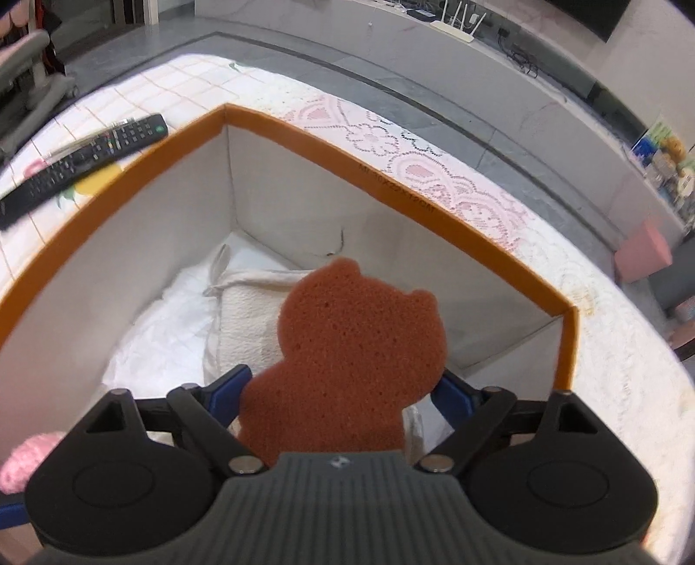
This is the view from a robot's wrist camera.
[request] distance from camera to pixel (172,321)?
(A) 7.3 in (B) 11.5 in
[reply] (A) 7.3 in
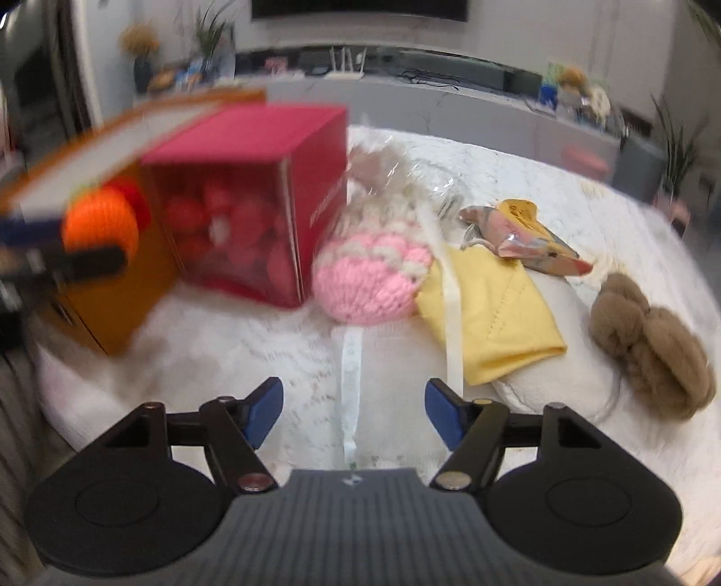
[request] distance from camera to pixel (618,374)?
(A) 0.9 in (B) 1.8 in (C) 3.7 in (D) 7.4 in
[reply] (D) 7.4 in
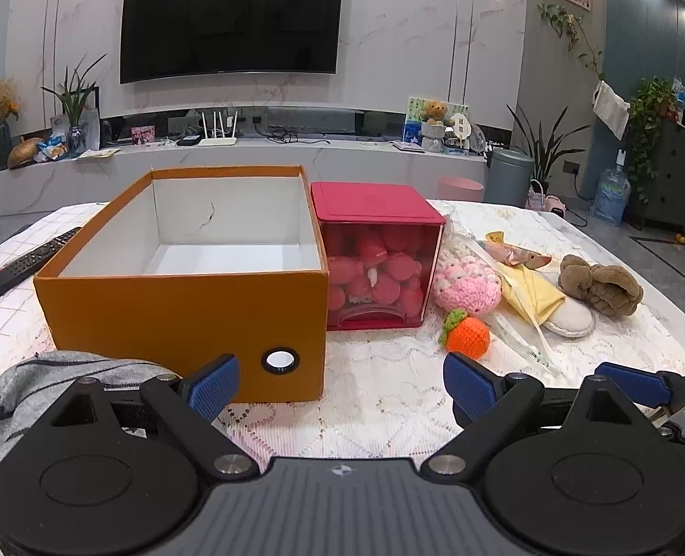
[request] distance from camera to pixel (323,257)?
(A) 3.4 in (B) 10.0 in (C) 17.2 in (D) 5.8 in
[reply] (B) 10.0 in
